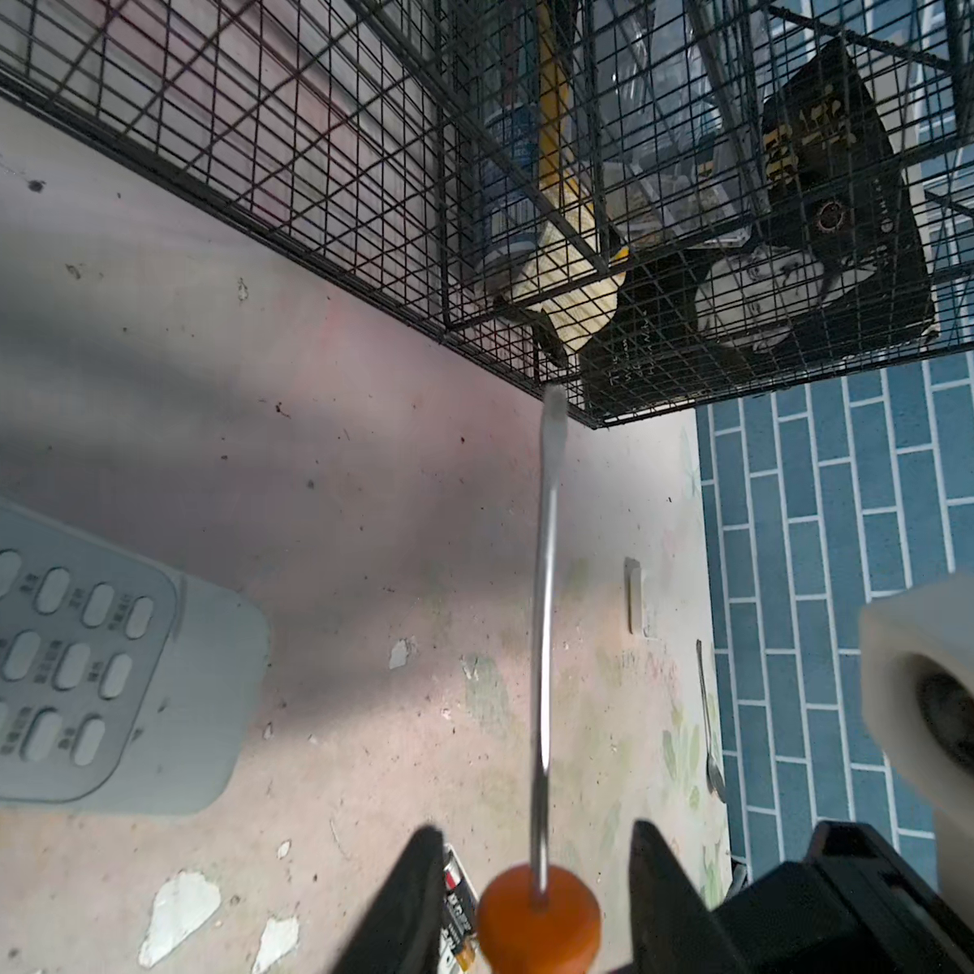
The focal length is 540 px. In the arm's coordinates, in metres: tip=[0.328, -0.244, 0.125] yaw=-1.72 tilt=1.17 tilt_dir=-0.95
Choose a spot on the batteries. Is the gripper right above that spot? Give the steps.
Batteries: pixel (460, 906)
Going straight down, the gripper lands at: (526, 849)
Gap right in the image ≈ 0.130 m (measured parallel to the ground, though from here the point appears left of the landing spot)
Gap up in the image ≈ -0.067 m
Image right, in the arm's axes = (cos(yaw), sin(yaw)) = (cos(-1.72), sin(-1.72)) = (-0.149, -0.989)
Image up, in the arm's axes = (-sin(yaw), cos(yaw)) = (0.989, -0.149)
Move = gap right * image right + gap up * image up = 0.130 * (-0.149, -0.989) + (-0.067) * (0.989, -0.149) = (-0.086, -0.119) m
New position = tip + move = (0.328, -0.244) + (-0.086, -0.119) = (0.242, -0.363) m
Distance to move = sqrt((-0.086)^2 + (-0.119)^2) = 0.147 m
Lined up (within 0.02 m)? 0.147 >= 0.02, so no
